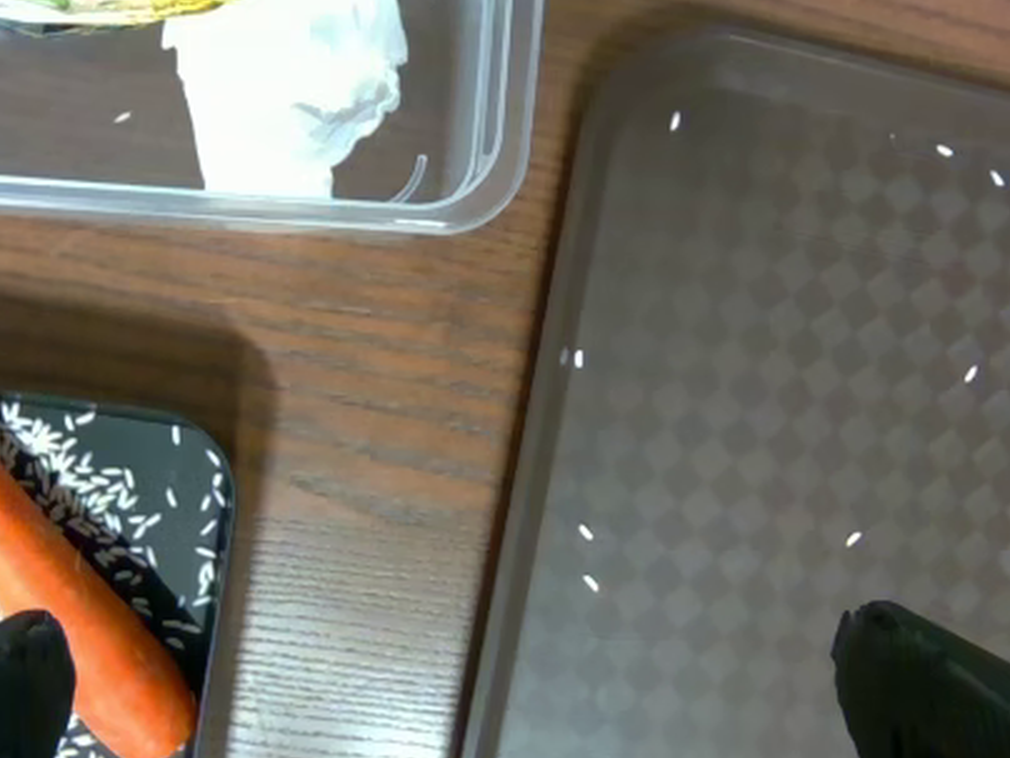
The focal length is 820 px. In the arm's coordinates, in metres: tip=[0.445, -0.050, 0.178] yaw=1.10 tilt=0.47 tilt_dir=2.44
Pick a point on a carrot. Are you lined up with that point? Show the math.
Carrot: pixel (131, 701)
Going straight down, the gripper lands at: (389, 459)
Offset right in the picture ≈ -0.078 m
Offset up in the picture ≈ -0.071 m
Picture right, in the arm's axes = (cos(yaw), sin(yaw)) = (cos(1.10), sin(1.10)) = (0.454, 0.891)
Picture up, in the arm's axes = (-sin(yaw), cos(yaw)) = (-0.891, 0.454)
Move = offset right × picture right + offset up × picture up = -0.078 × (0.454, 0.891) + (-0.071) × (-0.891, 0.454) = (0.028, -0.102) m
Target = tip + move = (0.445, -0.050) + (0.028, -0.102) = (0.473, -0.152) m
Length of the move = √(0.028² + (-0.102)²) = 0.106 m
Lined up (within 0.02 m)? 0.106 ≥ 0.02, so no
